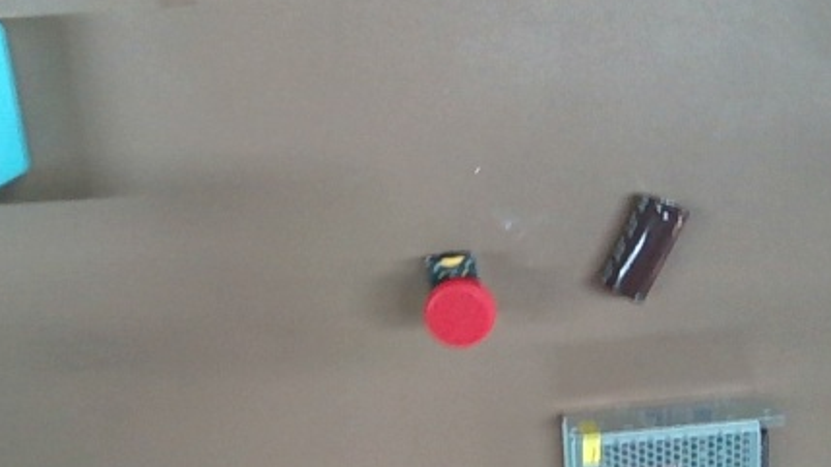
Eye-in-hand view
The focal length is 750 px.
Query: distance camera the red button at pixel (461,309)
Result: 40.4 cm
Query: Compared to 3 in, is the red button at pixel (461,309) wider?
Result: no
